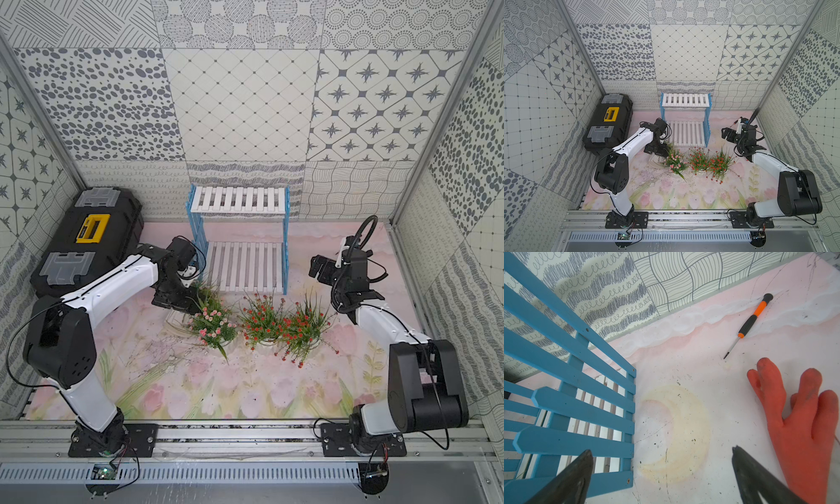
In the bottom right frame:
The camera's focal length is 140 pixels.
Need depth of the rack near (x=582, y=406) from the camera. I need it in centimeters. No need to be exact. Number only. 17
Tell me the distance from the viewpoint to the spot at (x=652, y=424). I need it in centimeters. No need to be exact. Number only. 26
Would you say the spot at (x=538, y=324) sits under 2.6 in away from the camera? Nope
